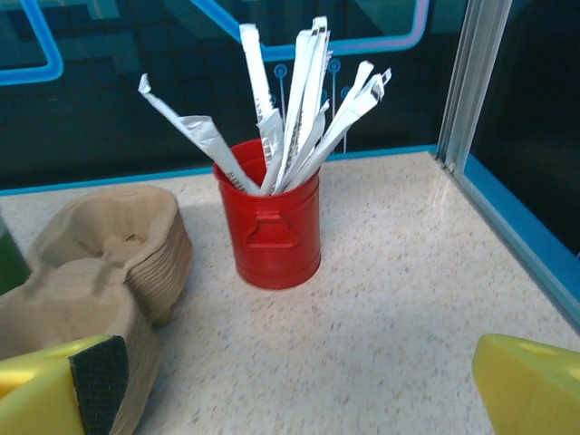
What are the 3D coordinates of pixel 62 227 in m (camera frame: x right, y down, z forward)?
(-0.188, 0.005, 0.289)

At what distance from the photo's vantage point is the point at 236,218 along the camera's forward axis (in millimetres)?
302

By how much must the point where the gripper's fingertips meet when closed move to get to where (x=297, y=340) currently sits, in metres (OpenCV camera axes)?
(0.004, 0.067, 0.210)

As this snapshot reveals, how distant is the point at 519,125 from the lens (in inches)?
16.91

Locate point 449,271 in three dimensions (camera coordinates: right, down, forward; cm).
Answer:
(15.7, 5.0, 35.2)

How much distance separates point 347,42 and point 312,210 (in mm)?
283

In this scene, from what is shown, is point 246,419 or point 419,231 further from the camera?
point 419,231

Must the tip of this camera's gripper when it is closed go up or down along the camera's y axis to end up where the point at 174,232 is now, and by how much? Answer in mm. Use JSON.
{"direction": "up", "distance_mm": 25}

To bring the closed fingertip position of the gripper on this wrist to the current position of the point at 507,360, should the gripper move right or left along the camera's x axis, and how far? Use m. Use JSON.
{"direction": "right", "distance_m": 0.047}

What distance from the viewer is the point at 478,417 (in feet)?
0.811

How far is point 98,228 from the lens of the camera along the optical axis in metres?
0.316

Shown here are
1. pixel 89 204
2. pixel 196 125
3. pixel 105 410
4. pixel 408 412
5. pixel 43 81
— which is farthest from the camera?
pixel 43 81

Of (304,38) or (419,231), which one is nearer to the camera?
(304,38)

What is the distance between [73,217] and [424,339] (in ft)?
1.033

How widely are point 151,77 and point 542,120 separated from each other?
482 millimetres

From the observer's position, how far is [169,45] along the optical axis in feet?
1.480

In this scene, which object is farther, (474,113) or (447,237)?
(474,113)

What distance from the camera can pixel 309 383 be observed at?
273 mm

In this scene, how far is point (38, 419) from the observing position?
6.5cm

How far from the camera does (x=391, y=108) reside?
1.743ft

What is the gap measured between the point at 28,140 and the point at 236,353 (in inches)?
18.00

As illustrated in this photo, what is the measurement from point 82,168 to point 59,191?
0.052 meters

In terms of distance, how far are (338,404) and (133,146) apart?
0.456 meters

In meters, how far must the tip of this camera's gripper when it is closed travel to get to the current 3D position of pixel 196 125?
0.146

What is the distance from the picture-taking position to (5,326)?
224 mm

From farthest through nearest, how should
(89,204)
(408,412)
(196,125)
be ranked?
1. (89,204)
2. (408,412)
3. (196,125)

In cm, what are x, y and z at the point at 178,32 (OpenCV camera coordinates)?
(-14.2, -23.8, 44.3)
